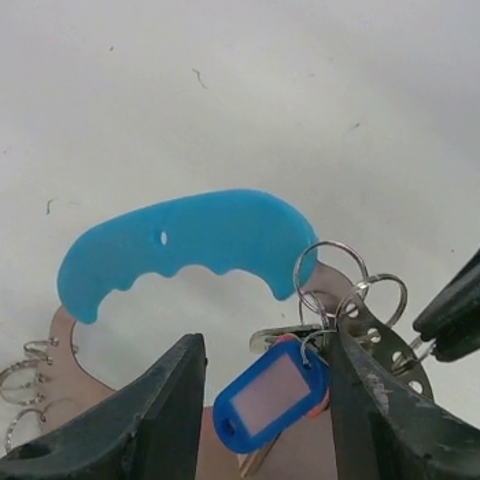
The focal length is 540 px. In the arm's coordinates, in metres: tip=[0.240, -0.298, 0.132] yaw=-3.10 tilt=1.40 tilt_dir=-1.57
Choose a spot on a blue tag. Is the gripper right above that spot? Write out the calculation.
Blue tag: at (272, 399)
Where the gripper would land: (206, 437)
Gap right in the picture: about 0.006 m
Gap up in the picture: about -0.011 m, after correcting for the viewing angle (in raw pixels, the point is above the landing spot)
Picture right, in the arm's axes = (cos(yaw), sin(yaw)) = (cos(-3.10), sin(-3.10)) = (-0.999, -0.042)
Picture up, in the arm's axes = (-sin(yaw), cos(yaw)) = (0.042, -0.999)
Move = gap right * picture right + gap up * picture up = 0.006 * (-0.999, -0.042) + (-0.011) * (0.042, -0.999) = (-0.006, 0.011) m
New position = tip + move = (0.240, -0.298) + (-0.006, 0.011) = (0.234, -0.287) m
Length of the move = sqrt((-0.006)^2 + 0.011^2) = 0.013 m
Lined up (within 0.02 m)? 0.013 < 0.02, so yes
